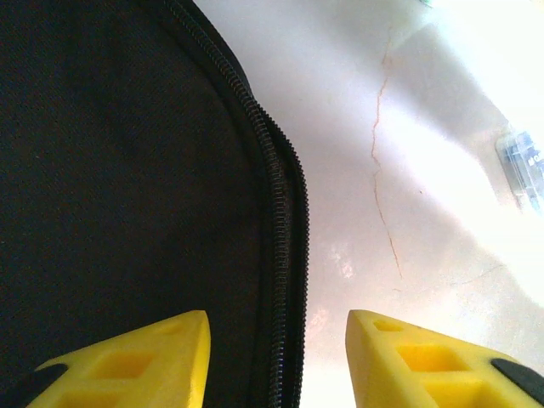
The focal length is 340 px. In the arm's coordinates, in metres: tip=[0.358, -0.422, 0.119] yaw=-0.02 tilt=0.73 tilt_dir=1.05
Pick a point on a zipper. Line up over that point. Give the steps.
Zipper: at (284, 326)
Spot straight below the gripper: (209, 297)
Offset right in the image ≈ 0.015 m
Offset up in the image ≈ -0.006 m
Image right, in the arm's axes = (cos(yaw), sin(yaw)) = (cos(-0.02), sin(-0.02)) = (1.000, -0.020)
Image up, in the arm's axes = (-sin(yaw), cos(yaw)) = (0.020, 1.000)
Move = offset right × image right + offset up × image up = 0.015 × (1.000, -0.020) + (-0.006) × (0.020, 1.000) = (0.015, -0.006) m
New position = tip + move = (0.358, -0.422) + (0.015, -0.006) = (0.373, -0.428) m
Length of the move = √(0.015² + (-0.006)²) = 0.016 m
Lined up already (within 0.02 m)? 0.016 < 0.02, so yes
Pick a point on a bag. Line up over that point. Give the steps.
Bag: at (154, 195)
Spot straight below the gripper: (209, 297)
Offset right in the image ≈ -0.030 m
Offset up in the image ≈ 0.053 m
Image right, in the arm's axes = (cos(yaw), sin(yaw)) = (cos(-0.02), sin(-0.02)) = (1.000, -0.020)
Image up, in the arm's axes = (-sin(yaw), cos(yaw)) = (0.020, 1.000)
Move = offset right × image right + offset up × image up = -0.030 × (1.000, -0.020) + 0.053 × (0.020, 1.000) = (-0.029, 0.054) m
New position = tip + move = (0.358, -0.422) + (-0.029, 0.054) = (0.329, -0.368) m
Length of the move = √((-0.029)² + 0.054²) = 0.061 m
Lined up already (within 0.02 m)? 0.061 ≥ 0.02, so no
